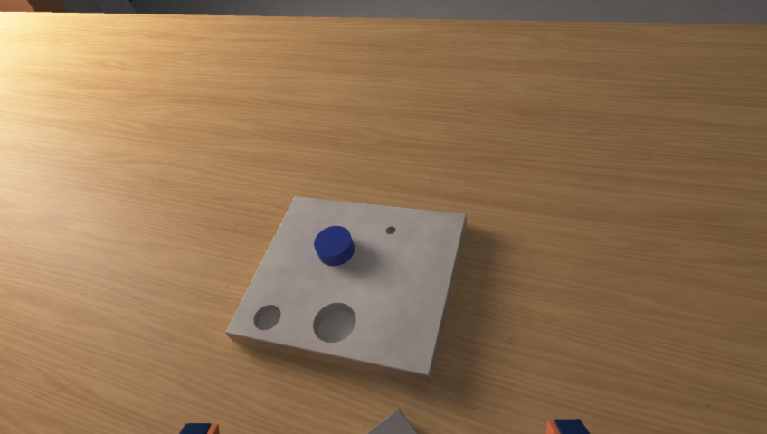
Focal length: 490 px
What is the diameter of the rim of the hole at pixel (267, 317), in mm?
18 mm.

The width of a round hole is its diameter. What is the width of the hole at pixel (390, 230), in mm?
7 mm.

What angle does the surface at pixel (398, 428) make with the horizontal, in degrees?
0 deg.

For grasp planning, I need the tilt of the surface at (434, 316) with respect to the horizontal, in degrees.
0 deg.

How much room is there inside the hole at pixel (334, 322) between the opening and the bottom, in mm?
11 mm.

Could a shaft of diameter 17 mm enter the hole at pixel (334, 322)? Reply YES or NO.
YES.

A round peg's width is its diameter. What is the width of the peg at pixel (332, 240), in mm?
26 mm.

